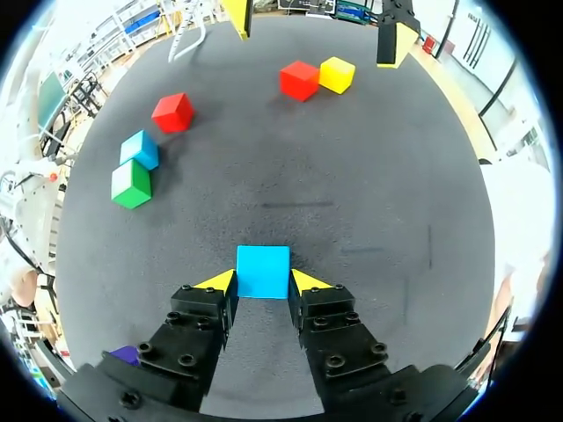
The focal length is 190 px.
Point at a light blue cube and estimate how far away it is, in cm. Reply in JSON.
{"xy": [263, 271], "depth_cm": 9.4}
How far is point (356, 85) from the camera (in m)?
0.176
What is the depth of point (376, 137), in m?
0.151
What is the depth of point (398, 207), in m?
0.130
